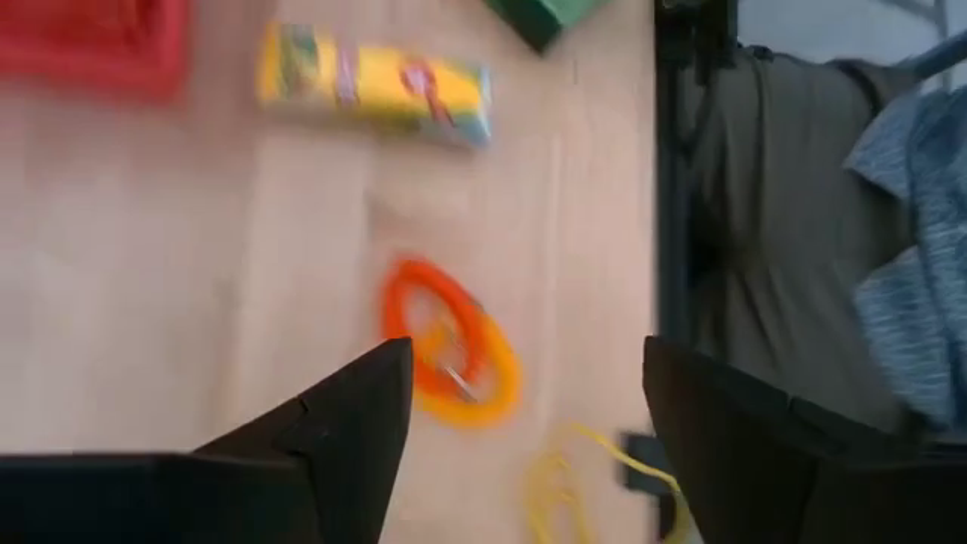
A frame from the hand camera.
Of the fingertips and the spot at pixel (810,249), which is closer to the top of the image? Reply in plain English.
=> The spot at pixel (810,249) is nearer the top of the image than the fingertips.
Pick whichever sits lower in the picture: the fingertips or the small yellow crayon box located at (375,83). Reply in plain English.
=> The fingertips are lower in the picture.
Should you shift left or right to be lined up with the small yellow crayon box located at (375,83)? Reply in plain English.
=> Left, as far as I can tell.
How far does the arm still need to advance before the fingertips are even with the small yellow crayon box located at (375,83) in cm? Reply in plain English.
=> 10.8 cm forward.
